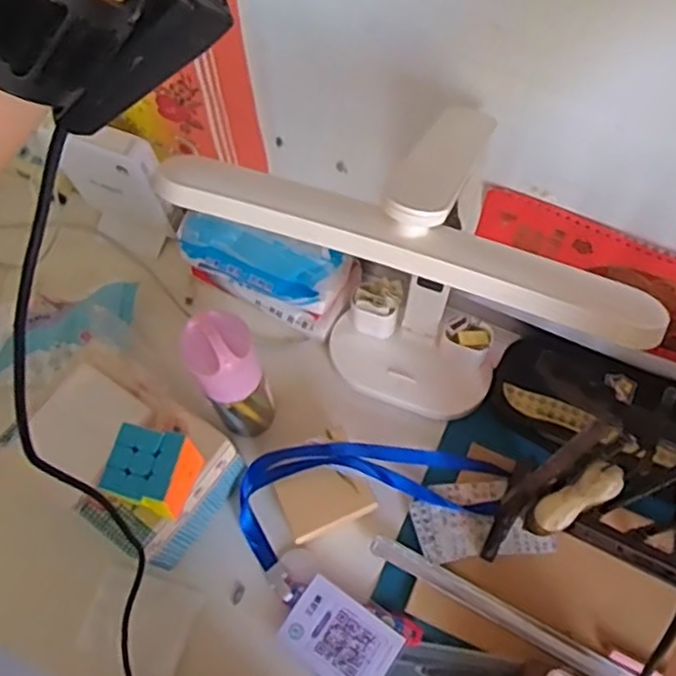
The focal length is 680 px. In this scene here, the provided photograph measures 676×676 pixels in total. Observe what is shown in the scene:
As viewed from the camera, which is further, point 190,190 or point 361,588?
point 361,588

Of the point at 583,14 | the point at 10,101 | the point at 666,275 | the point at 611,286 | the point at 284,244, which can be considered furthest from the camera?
the point at 284,244

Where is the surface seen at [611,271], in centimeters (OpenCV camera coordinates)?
(22.4, -5.5, 55.9)

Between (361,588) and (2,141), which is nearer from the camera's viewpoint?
(2,141)

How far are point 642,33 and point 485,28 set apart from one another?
0.309ft

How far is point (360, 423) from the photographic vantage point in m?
0.706

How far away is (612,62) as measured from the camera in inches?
16.37

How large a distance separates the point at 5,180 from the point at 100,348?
272 mm

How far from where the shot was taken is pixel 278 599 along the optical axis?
631mm

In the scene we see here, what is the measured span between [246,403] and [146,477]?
0.129 meters

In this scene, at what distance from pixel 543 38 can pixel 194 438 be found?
0.411 m

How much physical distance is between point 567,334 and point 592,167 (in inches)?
8.81

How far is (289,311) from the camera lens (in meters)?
0.709

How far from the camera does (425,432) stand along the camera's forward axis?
0.692m

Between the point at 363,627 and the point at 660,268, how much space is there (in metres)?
0.400

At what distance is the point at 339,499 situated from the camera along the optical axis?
62.9 centimetres

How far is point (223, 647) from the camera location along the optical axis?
0.620 m

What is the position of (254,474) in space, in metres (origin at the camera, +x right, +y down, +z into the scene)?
(-0.078, 0.128, 0.645)

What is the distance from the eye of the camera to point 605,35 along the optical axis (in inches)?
15.83

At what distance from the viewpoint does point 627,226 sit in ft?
1.713

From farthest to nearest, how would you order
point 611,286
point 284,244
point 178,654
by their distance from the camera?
point 284,244, point 178,654, point 611,286

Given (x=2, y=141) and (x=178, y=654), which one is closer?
(x=2, y=141)

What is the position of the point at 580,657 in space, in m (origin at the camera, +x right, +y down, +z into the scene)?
(0.214, 0.281, 0.604)
